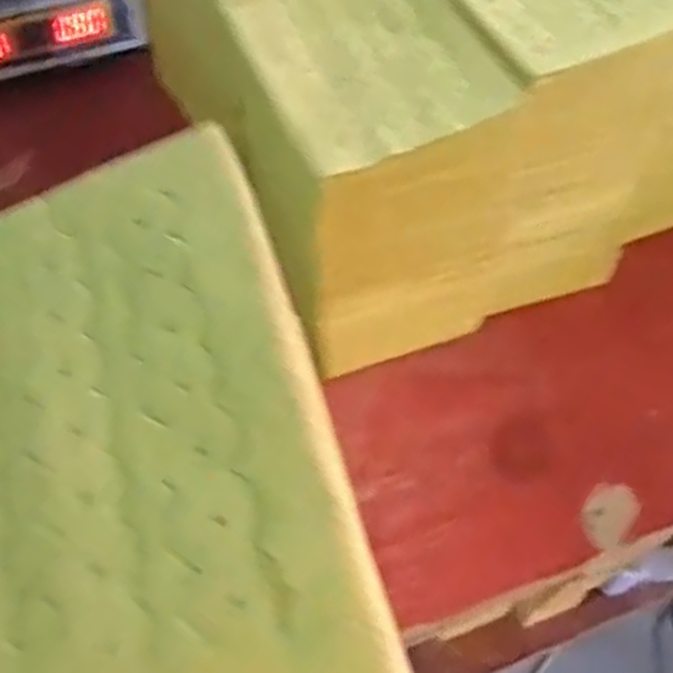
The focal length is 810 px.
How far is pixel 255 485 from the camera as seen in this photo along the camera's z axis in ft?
0.612

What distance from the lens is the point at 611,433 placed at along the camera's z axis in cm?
55.6

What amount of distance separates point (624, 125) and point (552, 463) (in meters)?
0.219

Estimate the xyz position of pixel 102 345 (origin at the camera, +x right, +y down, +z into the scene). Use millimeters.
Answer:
(-64, 2, 214)

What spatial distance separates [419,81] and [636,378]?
0.273 meters

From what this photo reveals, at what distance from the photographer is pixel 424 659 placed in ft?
2.891

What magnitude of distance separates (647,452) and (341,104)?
0.309 metres

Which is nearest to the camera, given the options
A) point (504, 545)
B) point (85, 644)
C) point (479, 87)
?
point (85, 644)

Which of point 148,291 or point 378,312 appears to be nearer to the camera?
point 148,291

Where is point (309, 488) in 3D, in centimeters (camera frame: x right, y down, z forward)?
(-0.6, 3.4, 18.2)

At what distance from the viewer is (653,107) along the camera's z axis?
517mm

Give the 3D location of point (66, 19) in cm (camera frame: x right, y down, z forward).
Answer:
(-23.1, -27.2, 66.2)

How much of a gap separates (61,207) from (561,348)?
0.425 meters

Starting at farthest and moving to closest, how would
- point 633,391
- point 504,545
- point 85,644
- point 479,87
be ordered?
point 633,391
point 504,545
point 479,87
point 85,644

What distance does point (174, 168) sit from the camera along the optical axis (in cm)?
23.2

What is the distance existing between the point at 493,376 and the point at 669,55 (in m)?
0.228

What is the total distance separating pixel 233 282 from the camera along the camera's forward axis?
212 mm

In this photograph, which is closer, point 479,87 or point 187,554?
point 187,554

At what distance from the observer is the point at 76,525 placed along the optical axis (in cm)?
19.1

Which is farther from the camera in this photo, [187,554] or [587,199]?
[587,199]

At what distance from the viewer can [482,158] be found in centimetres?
44.6

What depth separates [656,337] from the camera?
597 millimetres

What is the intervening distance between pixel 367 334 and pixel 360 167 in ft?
0.482
